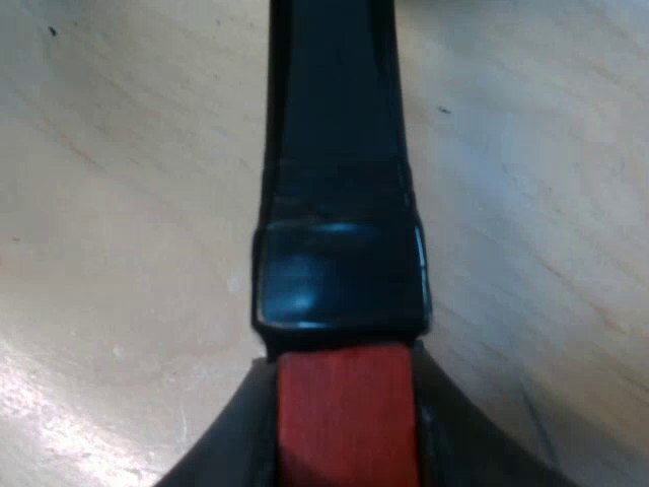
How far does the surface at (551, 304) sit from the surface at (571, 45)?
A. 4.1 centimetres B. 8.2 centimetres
B. 8.2 centimetres

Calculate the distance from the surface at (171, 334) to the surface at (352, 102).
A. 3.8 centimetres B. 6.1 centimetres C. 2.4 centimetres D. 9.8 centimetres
D. 9.8 centimetres

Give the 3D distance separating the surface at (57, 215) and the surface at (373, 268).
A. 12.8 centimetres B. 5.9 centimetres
A. 12.8 centimetres

